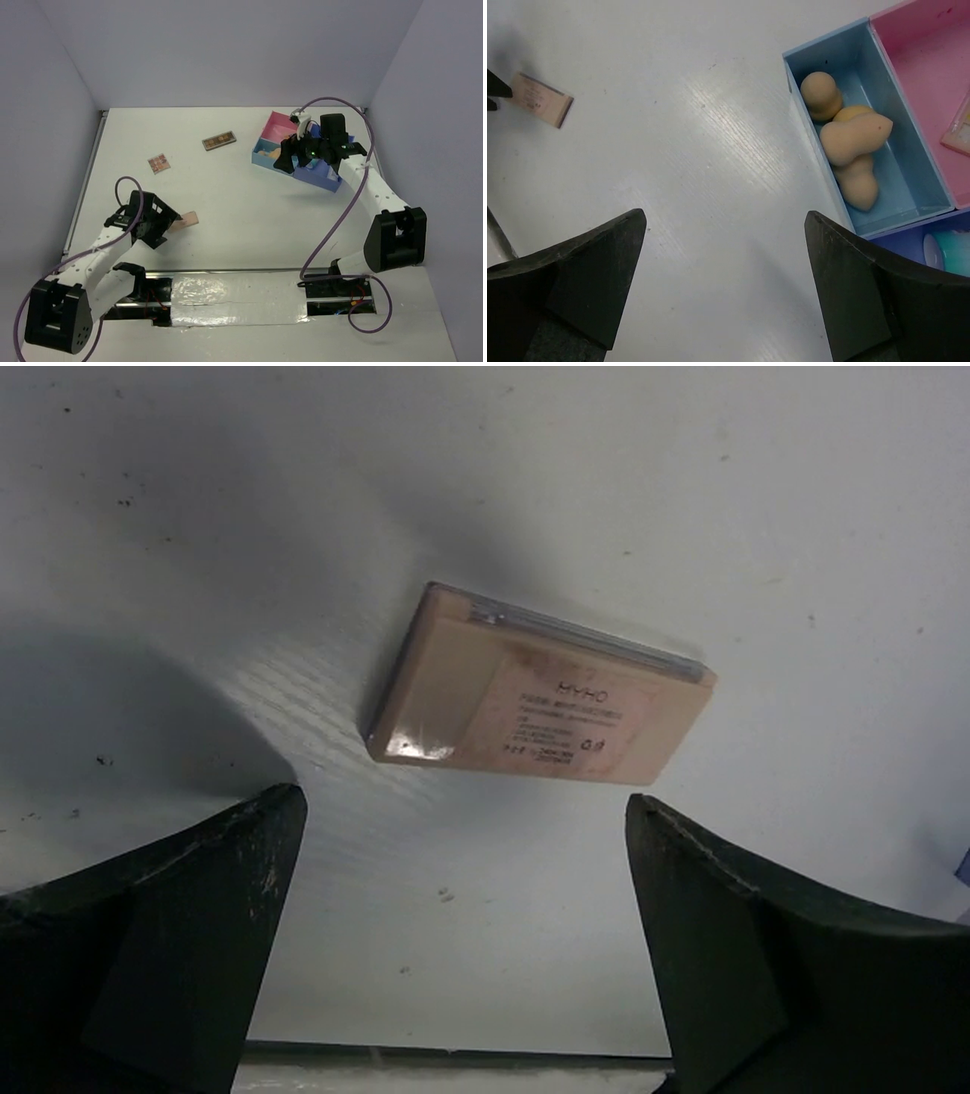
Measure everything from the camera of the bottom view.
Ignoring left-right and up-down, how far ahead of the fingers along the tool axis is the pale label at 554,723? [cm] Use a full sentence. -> Measured along the approach axis, the fingertips are short of the pale label at 554,723 by 2.7 centimeters.
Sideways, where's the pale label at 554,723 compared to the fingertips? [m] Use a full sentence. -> To line the gripper up with the pale label at 554,723, it needs to move 0.025 meters to the right.
